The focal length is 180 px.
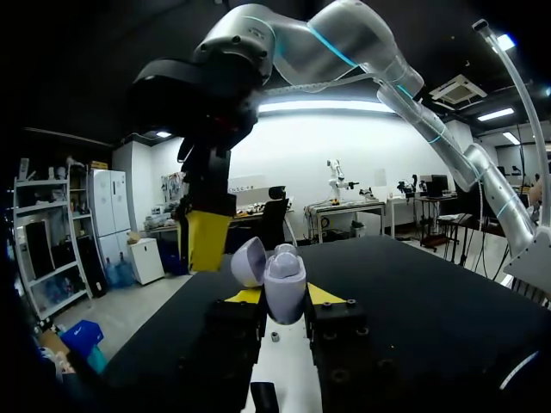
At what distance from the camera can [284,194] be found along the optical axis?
2128 millimetres

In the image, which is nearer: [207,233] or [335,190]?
[207,233]

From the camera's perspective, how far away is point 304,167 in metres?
3.022

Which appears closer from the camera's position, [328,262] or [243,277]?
[243,277]

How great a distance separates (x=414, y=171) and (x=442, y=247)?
172.8cm

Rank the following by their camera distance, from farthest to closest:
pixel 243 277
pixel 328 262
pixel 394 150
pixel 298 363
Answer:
pixel 394 150, pixel 328 262, pixel 298 363, pixel 243 277

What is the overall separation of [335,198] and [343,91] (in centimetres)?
186.8

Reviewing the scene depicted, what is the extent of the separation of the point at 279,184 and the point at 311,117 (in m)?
1.408

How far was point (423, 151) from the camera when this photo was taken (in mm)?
2980

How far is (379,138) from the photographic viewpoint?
9.763ft

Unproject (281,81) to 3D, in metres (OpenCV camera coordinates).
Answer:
(-0.115, -2.242, 2.399)

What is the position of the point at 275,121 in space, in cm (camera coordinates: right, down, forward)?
(-22.1, -172.6, 298.2)

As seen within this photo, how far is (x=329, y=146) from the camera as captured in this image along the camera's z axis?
3.003 metres

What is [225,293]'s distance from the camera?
1.207 ft

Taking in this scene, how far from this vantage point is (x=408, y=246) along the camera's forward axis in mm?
494

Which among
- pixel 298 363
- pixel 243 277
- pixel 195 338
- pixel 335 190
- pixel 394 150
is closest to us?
pixel 243 277

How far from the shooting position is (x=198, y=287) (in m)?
0.400

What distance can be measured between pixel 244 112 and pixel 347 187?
8.613 ft

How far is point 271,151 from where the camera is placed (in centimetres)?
301.0

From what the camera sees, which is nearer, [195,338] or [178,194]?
[195,338]

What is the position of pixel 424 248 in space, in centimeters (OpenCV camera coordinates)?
(205.4, 47.8, 215.6)

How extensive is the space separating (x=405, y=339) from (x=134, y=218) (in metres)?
3.750

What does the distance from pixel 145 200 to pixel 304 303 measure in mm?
3928
